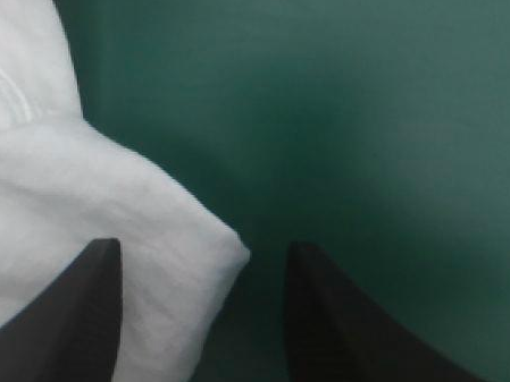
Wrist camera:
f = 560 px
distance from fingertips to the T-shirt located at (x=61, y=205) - 1.4 inches
